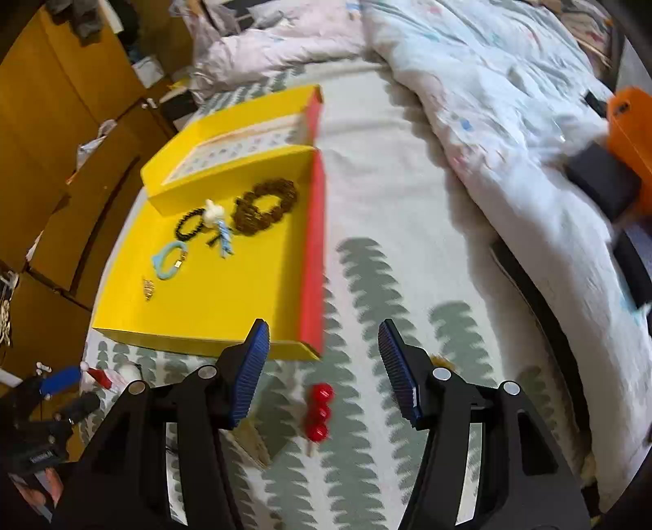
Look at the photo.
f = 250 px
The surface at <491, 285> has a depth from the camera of 22.9 cm.
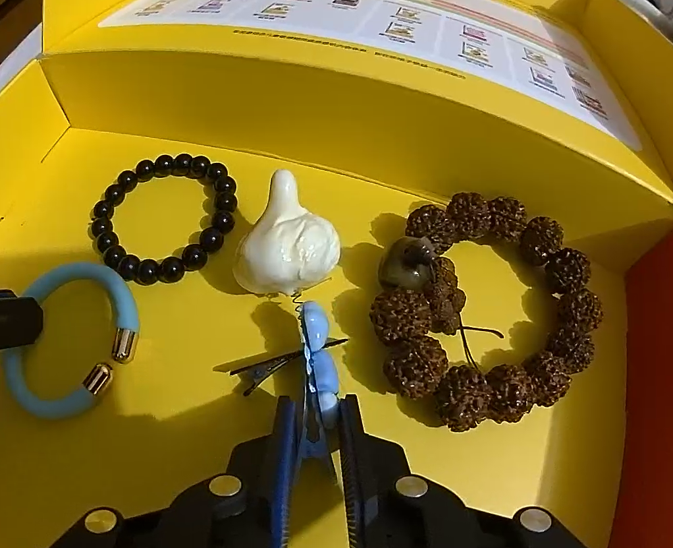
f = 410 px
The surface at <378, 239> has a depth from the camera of 16.4 cm.
